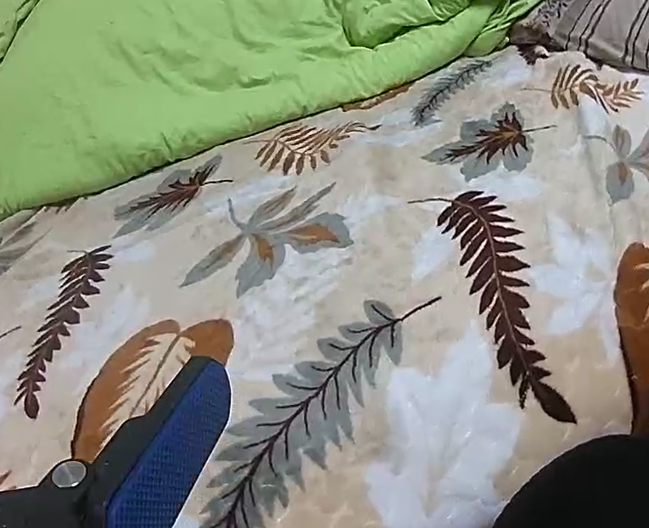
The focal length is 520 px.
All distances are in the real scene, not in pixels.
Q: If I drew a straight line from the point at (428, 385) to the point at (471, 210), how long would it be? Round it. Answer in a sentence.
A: In the real scene, the point at (428, 385) and the point at (471, 210) are separated by 0.18 meters, point to point.
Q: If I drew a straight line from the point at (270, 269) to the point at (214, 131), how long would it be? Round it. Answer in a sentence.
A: In the real scene, the point at (270, 269) and the point at (214, 131) are separated by 0.32 meters, point to point.
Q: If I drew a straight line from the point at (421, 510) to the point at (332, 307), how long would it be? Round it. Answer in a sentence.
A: In the real scene, the point at (421, 510) and the point at (332, 307) are separated by 0.16 meters, point to point.
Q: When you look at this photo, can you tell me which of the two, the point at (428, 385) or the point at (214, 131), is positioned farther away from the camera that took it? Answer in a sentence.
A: As for the point at (428, 385) and the point at (214, 131), the farther away is the point at (214, 131).
